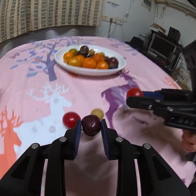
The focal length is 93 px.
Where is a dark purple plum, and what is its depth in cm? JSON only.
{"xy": [91, 125], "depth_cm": 10.9}
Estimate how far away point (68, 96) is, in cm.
20.3
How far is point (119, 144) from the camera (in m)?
0.071
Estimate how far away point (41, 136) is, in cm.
13.4
